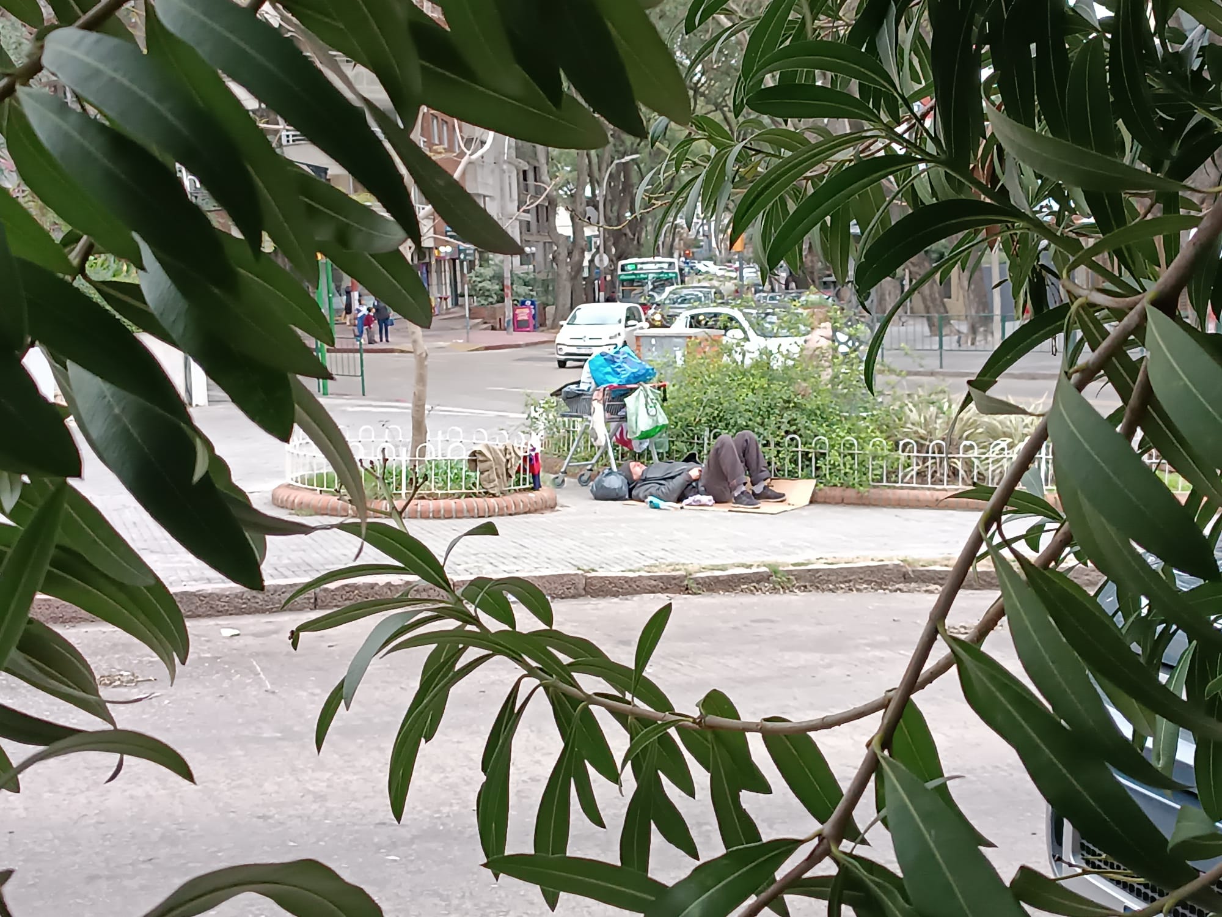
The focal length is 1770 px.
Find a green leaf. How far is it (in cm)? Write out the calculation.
Position in the image: (1064, 677)
Opposite edges: (988, 548), (1162, 787)
Apparent span = √((1162 - 988)² + (787 - 548)²) = 296 px
Actual span ≈ 11.0 cm
Distance from the camera = focal length × actual span / apparent span = 1770 × 11.0 / 296 = 65.8 cm
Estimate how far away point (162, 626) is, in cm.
67.3
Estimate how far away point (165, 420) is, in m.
0.64
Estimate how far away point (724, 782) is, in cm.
70.3
